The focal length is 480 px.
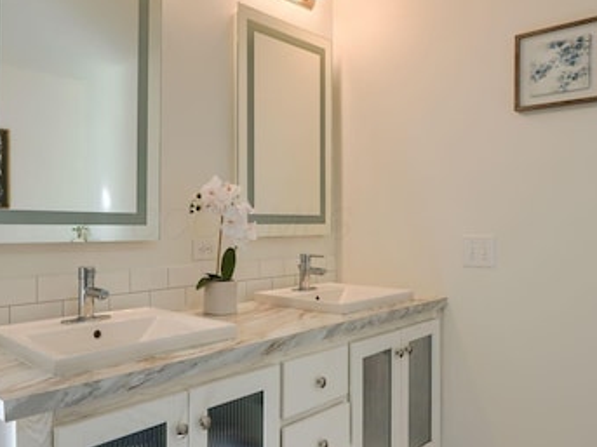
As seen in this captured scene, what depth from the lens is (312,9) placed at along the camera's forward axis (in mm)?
2314

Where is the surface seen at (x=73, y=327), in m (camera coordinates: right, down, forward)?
(-0.61, 0.28, 1.23)

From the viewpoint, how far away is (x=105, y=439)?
0.94m

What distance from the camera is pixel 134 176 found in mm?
1528

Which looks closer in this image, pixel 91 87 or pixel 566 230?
pixel 91 87

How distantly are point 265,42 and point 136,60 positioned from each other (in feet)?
2.20

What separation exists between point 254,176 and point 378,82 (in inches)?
30.4

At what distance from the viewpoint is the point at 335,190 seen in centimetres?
242

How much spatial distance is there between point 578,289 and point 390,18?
1356 mm

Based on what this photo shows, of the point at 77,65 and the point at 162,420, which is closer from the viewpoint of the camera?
the point at 162,420

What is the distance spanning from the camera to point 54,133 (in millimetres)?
1330

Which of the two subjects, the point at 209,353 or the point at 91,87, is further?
the point at 91,87

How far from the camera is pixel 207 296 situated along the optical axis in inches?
62.5

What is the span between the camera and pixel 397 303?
193 cm

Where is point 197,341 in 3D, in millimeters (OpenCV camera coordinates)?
(-255, 292, 1169)

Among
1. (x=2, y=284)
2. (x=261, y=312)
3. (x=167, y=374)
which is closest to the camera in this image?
(x=167, y=374)

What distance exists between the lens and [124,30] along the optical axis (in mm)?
1505

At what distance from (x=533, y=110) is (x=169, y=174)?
135 centimetres

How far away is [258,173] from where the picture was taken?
6.57ft

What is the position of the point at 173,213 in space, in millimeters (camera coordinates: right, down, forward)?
(-456, -38, 1683)

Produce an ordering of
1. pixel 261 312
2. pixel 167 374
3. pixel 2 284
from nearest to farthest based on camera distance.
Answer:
pixel 167 374 < pixel 2 284 < pixel 261 312

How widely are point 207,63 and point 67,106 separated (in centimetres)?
62

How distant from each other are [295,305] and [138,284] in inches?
22.5
